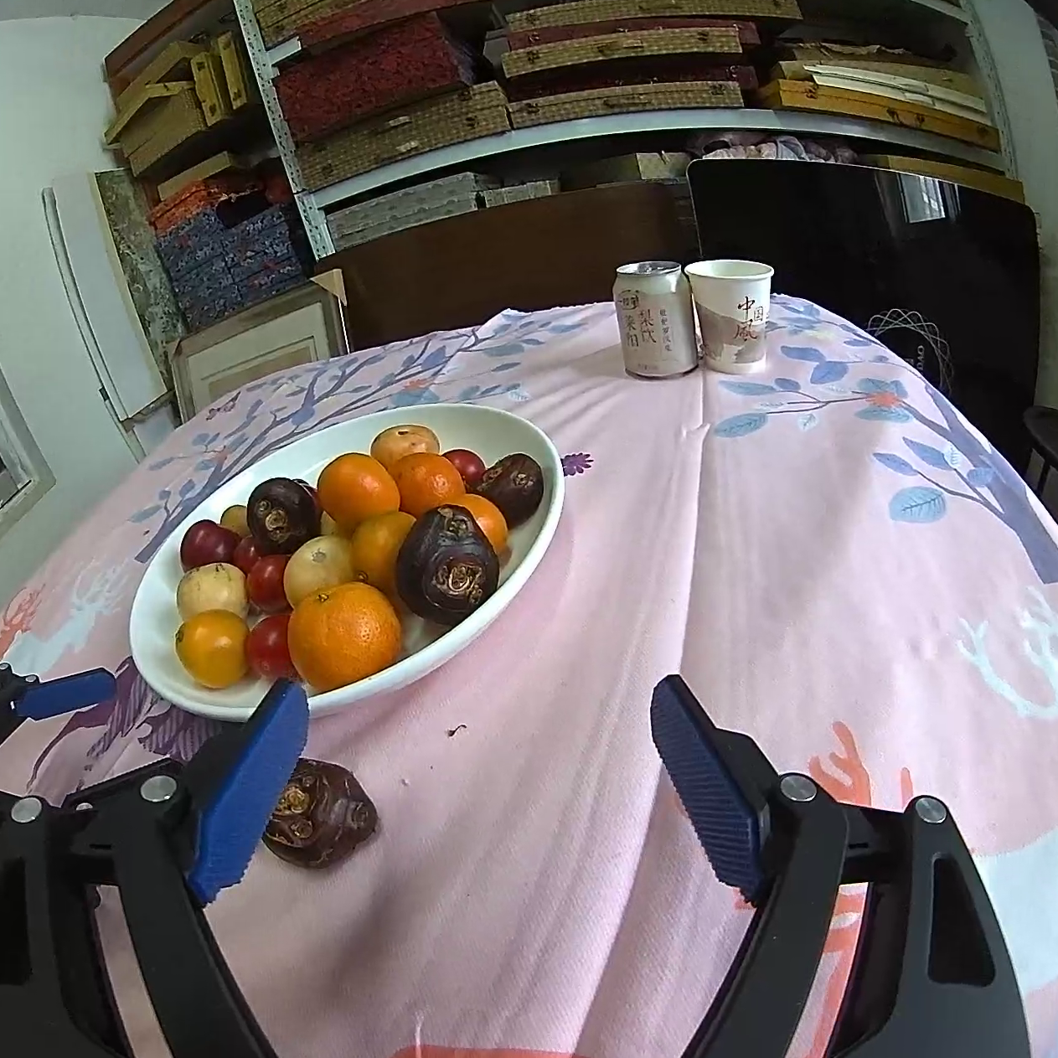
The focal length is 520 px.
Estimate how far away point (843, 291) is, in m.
0.797
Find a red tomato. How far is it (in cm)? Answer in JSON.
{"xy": [266, 642], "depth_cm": 20.6}
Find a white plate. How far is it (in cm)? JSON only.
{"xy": [485, 430], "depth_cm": 31.9}
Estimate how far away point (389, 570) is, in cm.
20.9
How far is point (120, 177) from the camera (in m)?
1.006
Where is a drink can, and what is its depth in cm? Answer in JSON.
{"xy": [652, 298], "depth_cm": 34.6}
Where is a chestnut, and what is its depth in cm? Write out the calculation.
Position in the image: (447, 567)
Opposite edges: (403, 601), (482, 532)
Size in the image = √((482 − 403)² + (601 − 532)²) = 105 px
Physical size ≈ 4.1 cm
Depth = focal length × physical size / size in the image = 520 × 4.1 / 105 = 20.3 cm
